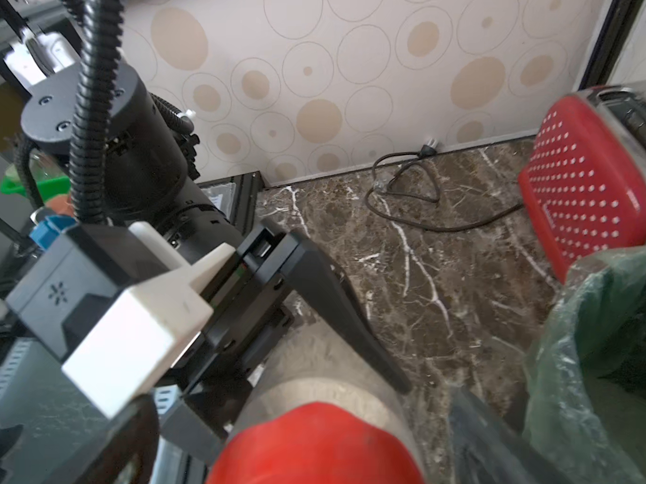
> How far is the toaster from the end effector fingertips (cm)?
The straight-line distance between the gripper tips and the toaster is 44.6cm.
